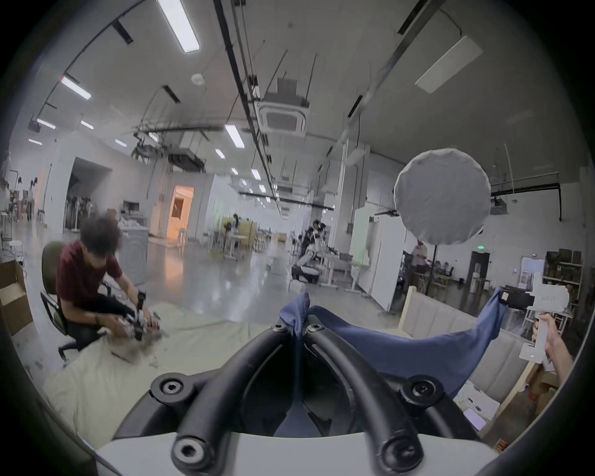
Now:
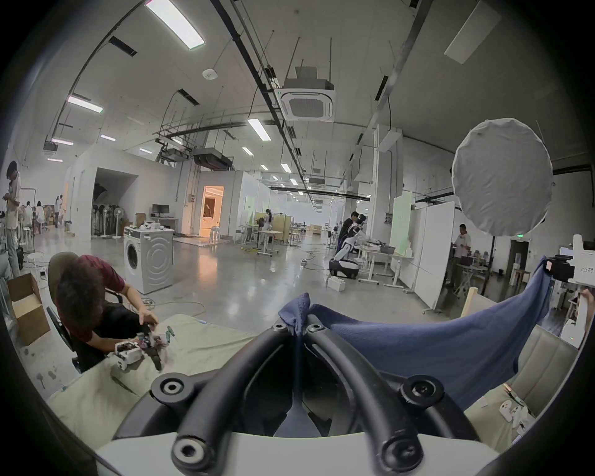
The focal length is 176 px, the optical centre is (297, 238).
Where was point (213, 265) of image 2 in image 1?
[180, 266]
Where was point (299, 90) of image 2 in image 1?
[277, 104]
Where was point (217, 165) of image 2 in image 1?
[189, 165]
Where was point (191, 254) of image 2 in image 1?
[158, 254]
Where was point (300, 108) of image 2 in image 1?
[275, 121]
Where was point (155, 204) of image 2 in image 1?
[125, 200]
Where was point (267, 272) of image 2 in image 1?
[233, 276]
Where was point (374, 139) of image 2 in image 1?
[342, 153]
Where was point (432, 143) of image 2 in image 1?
[398, 160]
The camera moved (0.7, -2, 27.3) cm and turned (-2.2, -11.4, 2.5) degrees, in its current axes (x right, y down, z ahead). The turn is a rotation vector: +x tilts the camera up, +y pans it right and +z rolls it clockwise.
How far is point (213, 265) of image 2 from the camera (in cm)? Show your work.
Same point in image 1: (180, 266)
Lens distortion: too large to triangulate
Estimated depth ≈ 373.6 cm
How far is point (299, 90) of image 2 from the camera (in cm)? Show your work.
Same point in image 1: (277, 104)
Lens distortion: too large to triangulate
Estimated depth ≈ 217.3 cm
